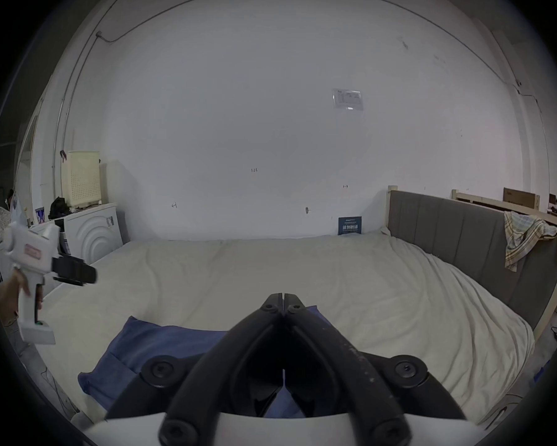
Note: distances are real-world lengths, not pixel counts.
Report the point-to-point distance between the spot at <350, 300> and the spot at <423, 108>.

Roughly 162.0 centimeters in a straight line.

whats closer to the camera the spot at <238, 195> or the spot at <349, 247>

The spot at <349, 247>, by the look of it.

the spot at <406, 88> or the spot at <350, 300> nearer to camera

I'd say the spot at <350, 300>.

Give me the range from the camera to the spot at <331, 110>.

It's roughly 100.8 centimeters from the lens.

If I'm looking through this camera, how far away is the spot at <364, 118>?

100.6 centimeters from the camera.

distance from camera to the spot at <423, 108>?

92.7 centimeters, roughly.

